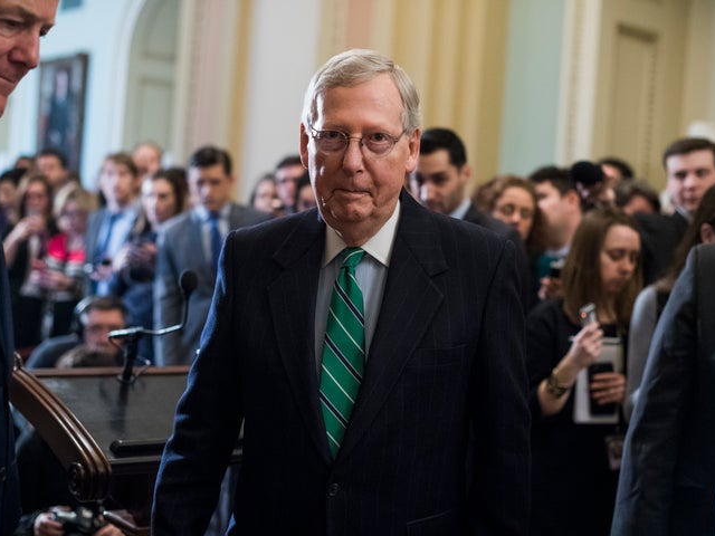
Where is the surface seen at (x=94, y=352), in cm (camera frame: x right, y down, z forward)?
(-107, 34, 457)

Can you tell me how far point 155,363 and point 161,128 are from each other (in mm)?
7752

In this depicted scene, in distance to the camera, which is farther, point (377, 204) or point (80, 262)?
point (80, 262)

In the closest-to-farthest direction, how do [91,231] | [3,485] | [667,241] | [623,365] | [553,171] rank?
[3,485]
[623,365]
[667,241]
[553,171]
[91,231]

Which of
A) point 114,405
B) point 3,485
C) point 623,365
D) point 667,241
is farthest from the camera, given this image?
point 667,241

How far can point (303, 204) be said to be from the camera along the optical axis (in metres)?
5.73

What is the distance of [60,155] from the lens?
923 cm

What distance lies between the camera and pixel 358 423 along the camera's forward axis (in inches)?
77.7

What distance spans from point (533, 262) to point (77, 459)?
289 cm

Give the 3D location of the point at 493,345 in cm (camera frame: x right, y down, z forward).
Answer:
(25, 14, 206)

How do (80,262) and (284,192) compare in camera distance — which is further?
(80,262)

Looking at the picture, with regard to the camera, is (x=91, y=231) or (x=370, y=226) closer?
(x=370, y=226)

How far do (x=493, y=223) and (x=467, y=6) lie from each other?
12.6 ft

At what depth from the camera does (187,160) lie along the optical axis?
891 centimetres

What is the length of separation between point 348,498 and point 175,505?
33cm

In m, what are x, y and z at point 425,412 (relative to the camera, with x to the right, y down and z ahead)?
(0.12, 0.26, 2.01)

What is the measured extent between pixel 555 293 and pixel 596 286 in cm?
22

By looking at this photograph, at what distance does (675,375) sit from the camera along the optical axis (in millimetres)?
2606

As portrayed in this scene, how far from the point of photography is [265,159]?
27.6 feet

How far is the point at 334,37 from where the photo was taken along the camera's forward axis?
800 centimetres

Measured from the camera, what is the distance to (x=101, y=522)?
2.56 m

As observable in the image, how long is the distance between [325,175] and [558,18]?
5835 millimetres

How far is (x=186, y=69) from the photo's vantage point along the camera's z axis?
351 inches
